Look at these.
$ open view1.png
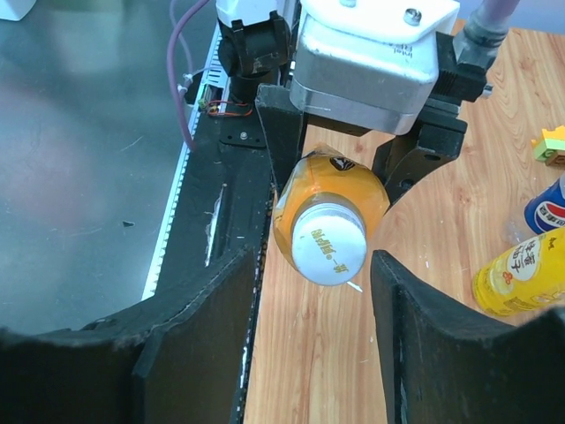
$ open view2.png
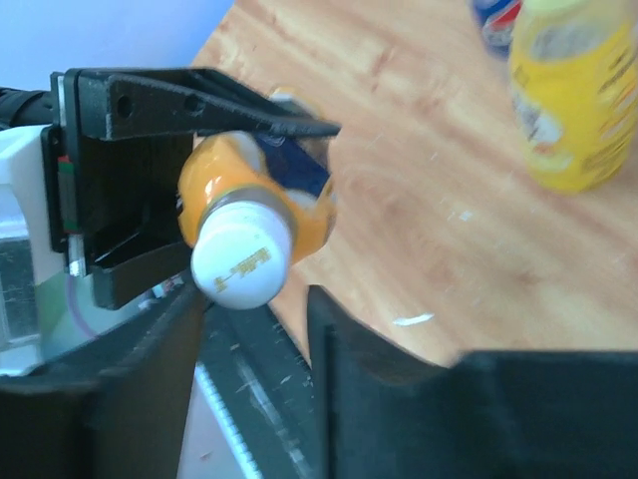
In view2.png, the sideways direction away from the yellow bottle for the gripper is left.
